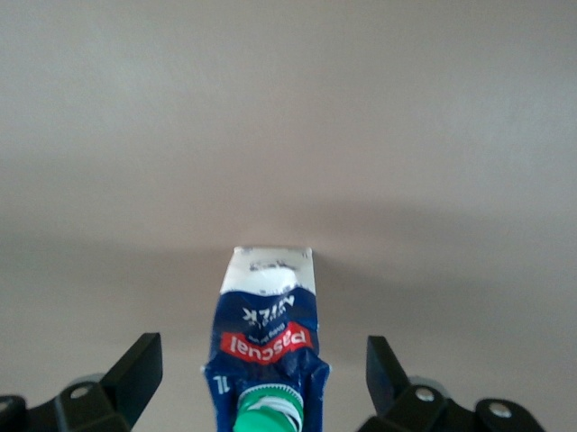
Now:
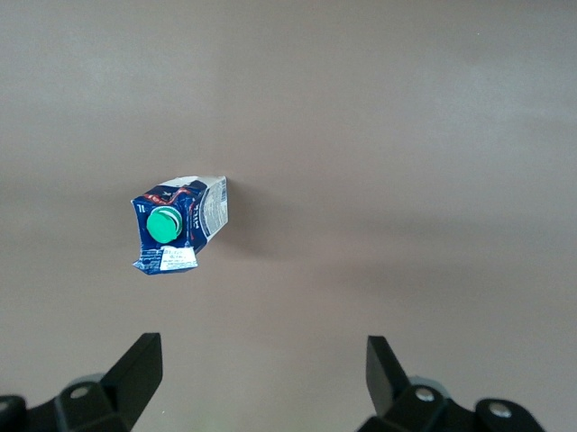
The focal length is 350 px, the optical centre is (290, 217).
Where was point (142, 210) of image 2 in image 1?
[225, 387]
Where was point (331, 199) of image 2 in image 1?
[464, 287]
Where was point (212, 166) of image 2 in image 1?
[290, 231]
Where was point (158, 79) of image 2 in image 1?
[221, 98]
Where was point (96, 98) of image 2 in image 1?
[123, 122]
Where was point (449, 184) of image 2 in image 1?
out of view
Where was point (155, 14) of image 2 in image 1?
out of view
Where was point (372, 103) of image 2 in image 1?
[546, 152]
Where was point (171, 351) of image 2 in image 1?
out of view
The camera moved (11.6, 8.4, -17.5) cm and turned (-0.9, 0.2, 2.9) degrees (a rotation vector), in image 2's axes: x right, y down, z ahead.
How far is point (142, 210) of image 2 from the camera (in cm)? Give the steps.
In image 1: (225, 387)
Lens distortion: small
Corrected for the turn = (225, 387) rotated by (0.9, -0.2, -2.9) degrees = (233, 383)
Shift in y = 383 − 210 = 173 px
Pixels from centre = 383 − 217 = 166 px
Depth = (focal length × move down − pixels from centre × move ahead) / shift = (350 × 8.4 − 166 × (-17.5)) / 173 = (2940 − (-2905)) / 173 = 5845 / 173 = 33.8 cm
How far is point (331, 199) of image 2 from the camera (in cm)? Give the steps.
In image 1: (464, 287)
Lens distortion: small
Corrected for the turn = (464, 287) rotated by (0.9, -0.2, -2.9) degrees = (465, 272)
Shift in x = 465 − 331 = 134 px
Pixels from centre = 465 − 290 = 175 px
Depth = (focal length × move right − pixels from centre × move ahead) / shift = (350 × 11.6 − 175 × (-17.5)) / 134 = (4060 − (-3062.5)) / 134 = 7122.5 / 134 = 53.2 cm
